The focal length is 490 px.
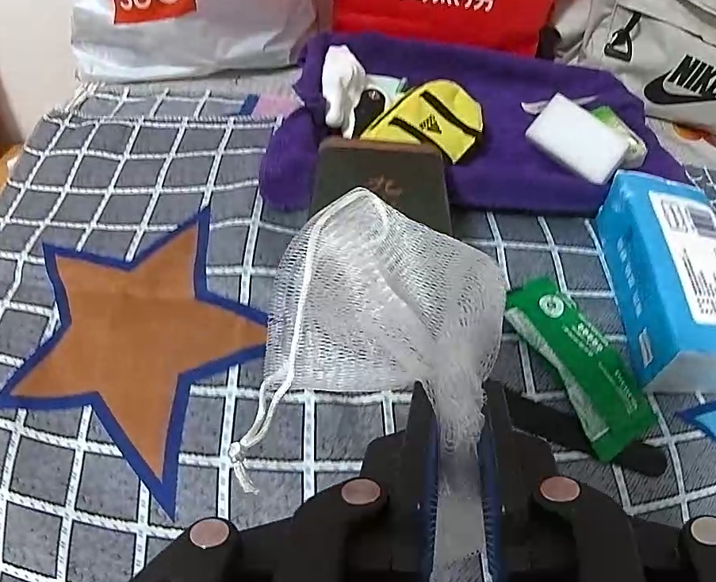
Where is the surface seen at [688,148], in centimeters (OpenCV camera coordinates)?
(38.4, -17.0, 46.0)

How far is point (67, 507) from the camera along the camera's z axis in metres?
0.203

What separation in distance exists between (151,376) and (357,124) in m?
0.239

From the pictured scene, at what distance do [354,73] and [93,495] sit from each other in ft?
1.158

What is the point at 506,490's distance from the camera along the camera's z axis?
0.250 feet

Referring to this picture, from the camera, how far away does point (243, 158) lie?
0.360 metres

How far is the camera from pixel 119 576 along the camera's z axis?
0.609 ft

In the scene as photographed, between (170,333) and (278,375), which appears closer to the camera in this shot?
(278,375)

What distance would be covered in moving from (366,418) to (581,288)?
7.07 inches

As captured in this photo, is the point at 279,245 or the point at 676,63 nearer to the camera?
the point at 279,245

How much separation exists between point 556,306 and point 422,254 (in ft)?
0.630

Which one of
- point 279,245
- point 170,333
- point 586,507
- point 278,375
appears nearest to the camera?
point 586,507

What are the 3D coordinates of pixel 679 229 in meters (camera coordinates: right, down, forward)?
(0.217, -0.041, 0.277)

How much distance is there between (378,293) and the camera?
0.442 feet

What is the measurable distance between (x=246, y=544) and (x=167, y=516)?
0.173 meters

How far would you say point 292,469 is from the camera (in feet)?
0.757

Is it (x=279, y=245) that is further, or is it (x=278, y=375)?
(x=279, y=245)

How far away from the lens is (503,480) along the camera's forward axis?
3.13 inches

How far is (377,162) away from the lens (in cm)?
28.2

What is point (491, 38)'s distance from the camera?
0.450 meters

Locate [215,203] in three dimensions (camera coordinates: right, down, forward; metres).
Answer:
(-0.103, -0.060, 0.333)

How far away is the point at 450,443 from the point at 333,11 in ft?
1.524

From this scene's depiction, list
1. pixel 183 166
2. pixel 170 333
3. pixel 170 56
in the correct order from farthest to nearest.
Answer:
pixel 170 56 → pixel 183 166 → pixel 170 333
